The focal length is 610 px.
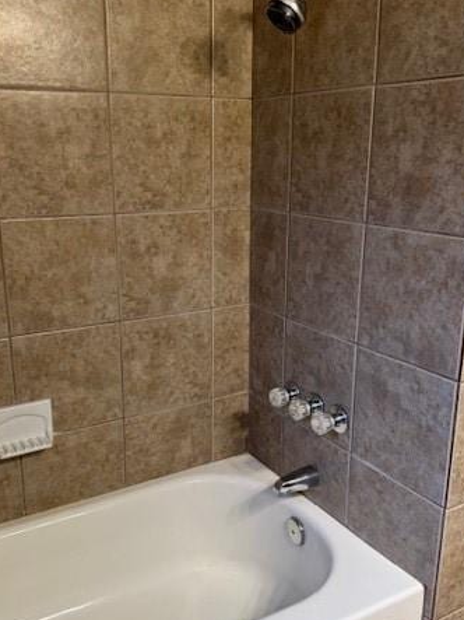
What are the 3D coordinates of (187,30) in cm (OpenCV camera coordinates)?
(-11, -72, 160)

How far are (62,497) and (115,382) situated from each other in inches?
13.9

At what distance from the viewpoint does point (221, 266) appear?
5.91 feet

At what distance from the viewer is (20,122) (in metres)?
1.42

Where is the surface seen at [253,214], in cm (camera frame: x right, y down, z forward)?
(6, -28, 180)

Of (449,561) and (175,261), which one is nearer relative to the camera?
(449,561)

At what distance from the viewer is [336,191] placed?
1478mm

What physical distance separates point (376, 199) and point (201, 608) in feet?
3.99

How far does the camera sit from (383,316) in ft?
4.52

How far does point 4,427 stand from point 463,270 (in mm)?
1150

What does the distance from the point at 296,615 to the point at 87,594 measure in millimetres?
705

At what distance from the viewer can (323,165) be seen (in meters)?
1.51

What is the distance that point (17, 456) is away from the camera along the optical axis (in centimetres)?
159

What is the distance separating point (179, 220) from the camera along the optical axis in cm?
169

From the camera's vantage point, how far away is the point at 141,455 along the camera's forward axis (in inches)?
70.4

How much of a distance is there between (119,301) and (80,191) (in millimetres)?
307

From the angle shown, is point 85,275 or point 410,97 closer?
point 410,97

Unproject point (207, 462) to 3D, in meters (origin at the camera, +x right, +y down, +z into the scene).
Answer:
(-0.08, 0.48, 1.93)

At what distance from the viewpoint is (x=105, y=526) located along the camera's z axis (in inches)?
67.2

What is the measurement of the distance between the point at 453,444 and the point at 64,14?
1.28 m
